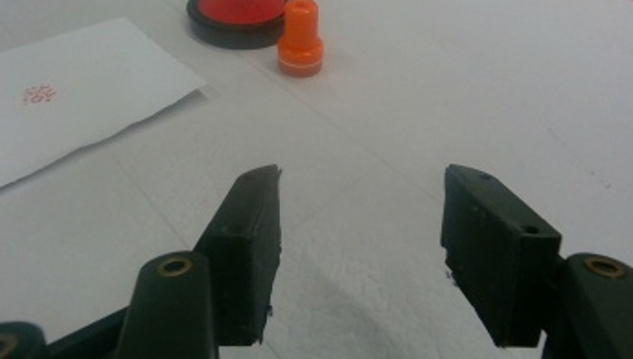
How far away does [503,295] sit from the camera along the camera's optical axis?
7.3 centimetres

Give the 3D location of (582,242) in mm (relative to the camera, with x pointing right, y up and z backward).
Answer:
(113, -27, -166)

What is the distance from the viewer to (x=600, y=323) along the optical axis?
0.176 feet

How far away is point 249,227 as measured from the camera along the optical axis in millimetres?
74

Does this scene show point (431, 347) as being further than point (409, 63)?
No

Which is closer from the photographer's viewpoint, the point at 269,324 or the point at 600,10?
the point at 269,324

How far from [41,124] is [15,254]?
0.073 metres

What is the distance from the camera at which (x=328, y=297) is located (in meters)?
0.145

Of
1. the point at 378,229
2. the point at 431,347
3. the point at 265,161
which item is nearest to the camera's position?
the point at 431,347

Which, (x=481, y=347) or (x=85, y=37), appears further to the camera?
(x=85, y=37)

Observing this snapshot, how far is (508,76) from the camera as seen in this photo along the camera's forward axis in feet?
0.787

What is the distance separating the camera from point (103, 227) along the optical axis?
0.518 ft

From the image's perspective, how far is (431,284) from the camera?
0.150 m

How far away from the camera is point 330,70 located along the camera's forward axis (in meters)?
0.233

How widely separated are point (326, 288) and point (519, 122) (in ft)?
0.473

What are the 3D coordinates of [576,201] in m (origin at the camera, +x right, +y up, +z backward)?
(0.120, -0.010, -0.180)

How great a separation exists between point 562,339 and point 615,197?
15.6cm

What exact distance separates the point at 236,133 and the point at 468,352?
5.36 inches

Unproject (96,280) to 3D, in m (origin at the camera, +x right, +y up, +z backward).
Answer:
(-0.078, -0.036, -0.144)

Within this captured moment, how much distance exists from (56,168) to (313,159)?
0.113m

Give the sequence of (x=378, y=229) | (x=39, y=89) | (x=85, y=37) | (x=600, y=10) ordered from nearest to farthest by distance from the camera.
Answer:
(x=378, y=229), (x=39, y=89), (x=85, y=37), (x=600, y=10)

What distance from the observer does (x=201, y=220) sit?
0.533 ft

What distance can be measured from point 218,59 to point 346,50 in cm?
7.8
